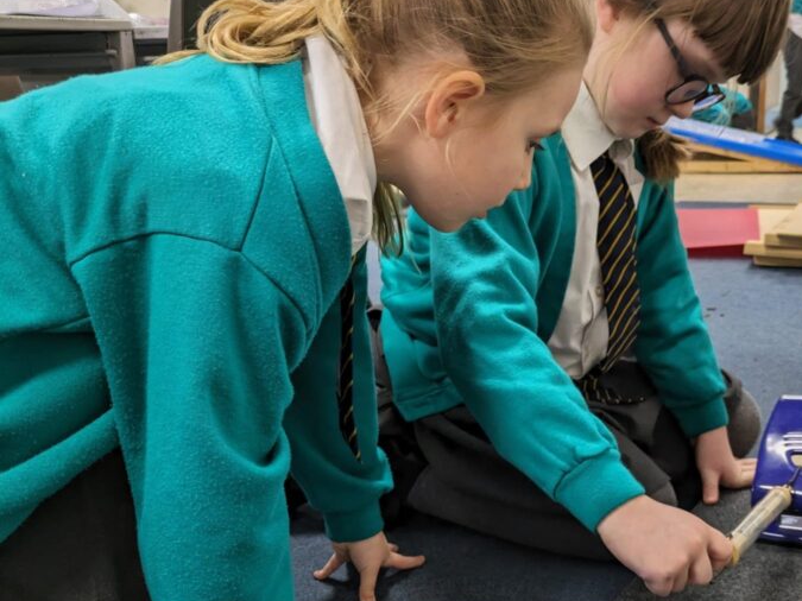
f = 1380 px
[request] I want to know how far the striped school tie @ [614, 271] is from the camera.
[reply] 1.42 metres
